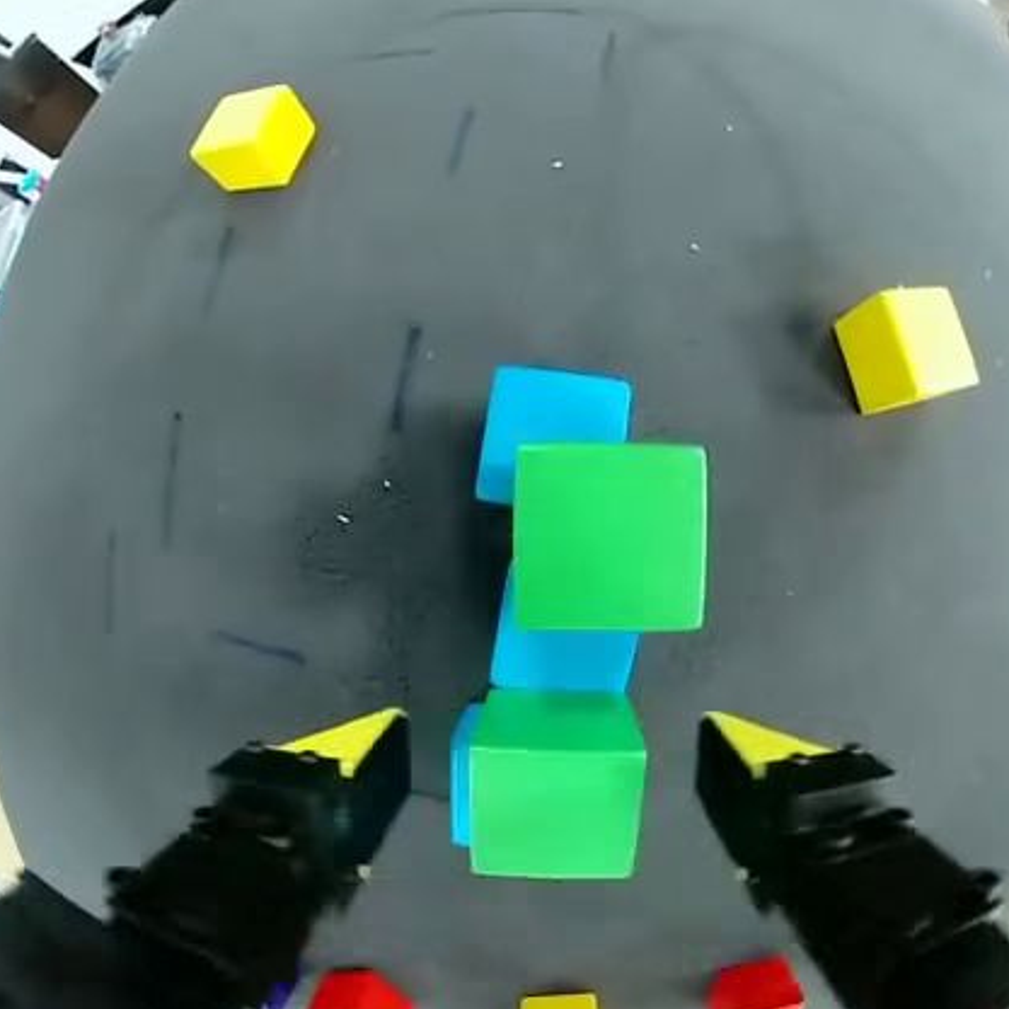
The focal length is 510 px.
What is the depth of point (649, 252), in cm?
13.4
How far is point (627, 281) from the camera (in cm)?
13.5
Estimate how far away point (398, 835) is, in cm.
14.0
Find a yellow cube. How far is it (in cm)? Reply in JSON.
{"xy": [901, 337], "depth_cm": 10.4}
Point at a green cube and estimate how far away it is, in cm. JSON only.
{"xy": [610, 516], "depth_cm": 7.7}
